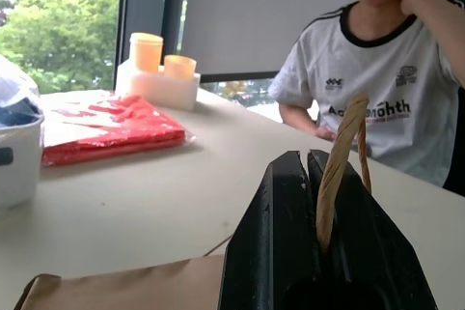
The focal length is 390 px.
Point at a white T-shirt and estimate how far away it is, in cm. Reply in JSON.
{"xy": [401, 69], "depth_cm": 81.2}
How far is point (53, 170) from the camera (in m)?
0.439
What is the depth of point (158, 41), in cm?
70.1
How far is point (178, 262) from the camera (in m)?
0.342
